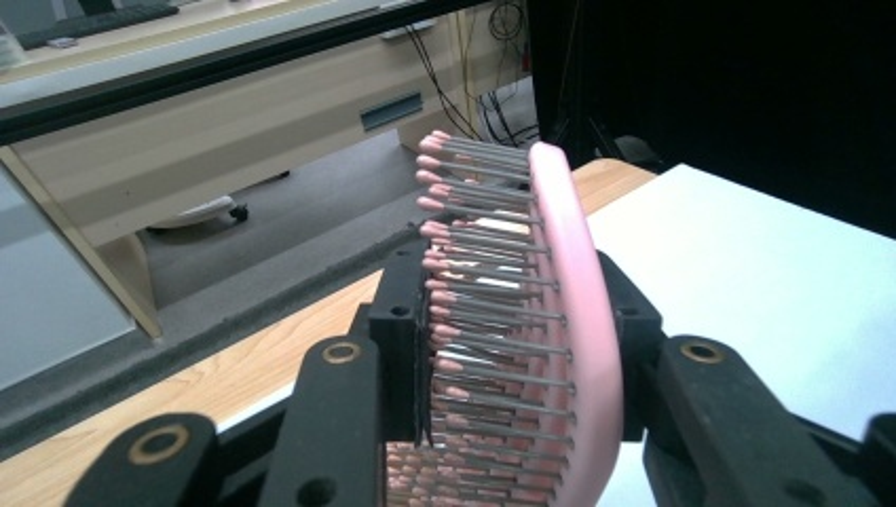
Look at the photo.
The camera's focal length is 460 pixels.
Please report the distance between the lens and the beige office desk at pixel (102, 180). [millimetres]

1105 millimeters.

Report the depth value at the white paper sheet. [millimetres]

325 millimeters.

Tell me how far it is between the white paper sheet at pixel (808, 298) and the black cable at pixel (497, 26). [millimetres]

1415 millimeters.

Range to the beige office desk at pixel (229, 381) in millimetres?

371 millimeters.

